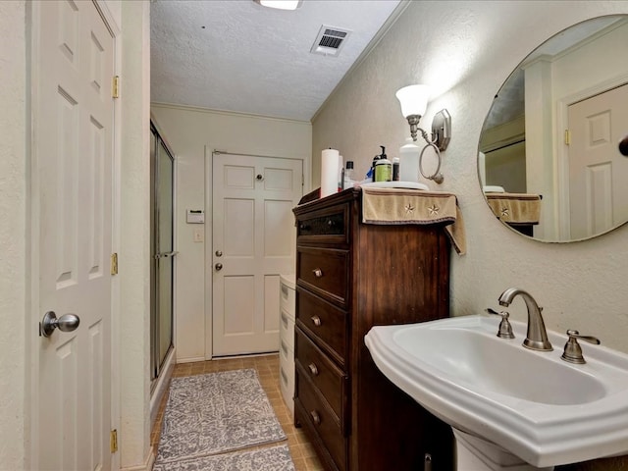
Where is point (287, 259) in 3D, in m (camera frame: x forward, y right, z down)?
(3.31, -0.28, 0.26)

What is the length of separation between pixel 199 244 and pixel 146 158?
1566 mm

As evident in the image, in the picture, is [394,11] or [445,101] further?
[394,11]

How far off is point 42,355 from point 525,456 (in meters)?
1.13

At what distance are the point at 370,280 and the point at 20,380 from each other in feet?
3.37

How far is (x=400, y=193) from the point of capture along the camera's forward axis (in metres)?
1.18

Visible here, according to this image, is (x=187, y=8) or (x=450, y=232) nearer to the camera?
(x=450, y=232)

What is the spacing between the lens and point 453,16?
4.42 feet

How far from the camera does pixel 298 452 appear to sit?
5.59 ft

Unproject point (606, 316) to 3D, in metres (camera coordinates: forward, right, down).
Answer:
(0.83, 0.79, 0.22)

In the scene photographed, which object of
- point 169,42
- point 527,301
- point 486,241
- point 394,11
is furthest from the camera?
point 169,42

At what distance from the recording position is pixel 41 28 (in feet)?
2.65

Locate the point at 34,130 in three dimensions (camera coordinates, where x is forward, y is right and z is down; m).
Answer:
(0.78, -0.70, -0.27)

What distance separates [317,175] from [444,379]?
2.72 metres

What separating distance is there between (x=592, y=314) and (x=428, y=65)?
1.25 meters

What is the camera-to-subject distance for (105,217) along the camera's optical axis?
130 centimetres

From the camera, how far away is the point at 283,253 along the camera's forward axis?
3.29m

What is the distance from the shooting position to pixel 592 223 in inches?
33.9

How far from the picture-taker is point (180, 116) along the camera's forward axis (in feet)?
9.73

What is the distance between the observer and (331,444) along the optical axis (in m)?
1.35

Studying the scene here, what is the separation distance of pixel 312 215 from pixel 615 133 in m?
1.14

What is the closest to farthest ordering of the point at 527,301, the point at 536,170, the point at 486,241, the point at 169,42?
the point at 527,301 → the point at 536,170 → the point at 486,241 → the point at 169,42

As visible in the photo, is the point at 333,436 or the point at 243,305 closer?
the point at 333,436
